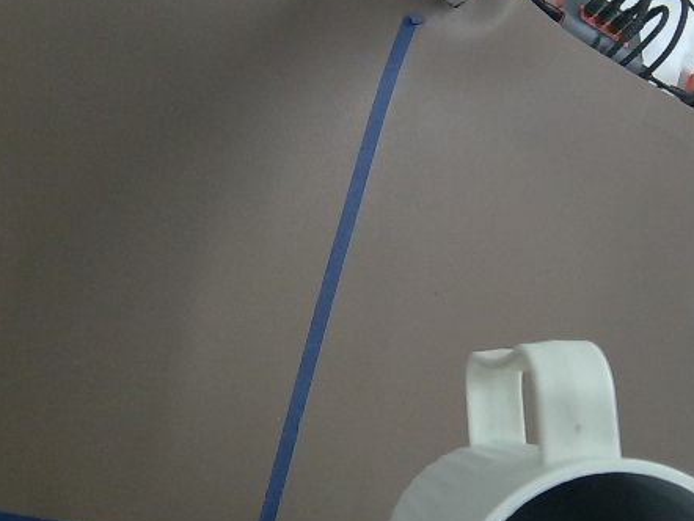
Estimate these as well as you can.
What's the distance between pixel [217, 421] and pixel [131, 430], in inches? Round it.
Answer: Straight line: 2in.
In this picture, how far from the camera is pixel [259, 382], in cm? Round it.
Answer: 43cm, roughly.
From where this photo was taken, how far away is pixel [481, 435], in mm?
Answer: 205mm.
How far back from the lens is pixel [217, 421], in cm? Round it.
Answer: About 42cm.
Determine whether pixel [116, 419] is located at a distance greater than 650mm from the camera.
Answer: no
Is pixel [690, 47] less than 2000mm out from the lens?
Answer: yes
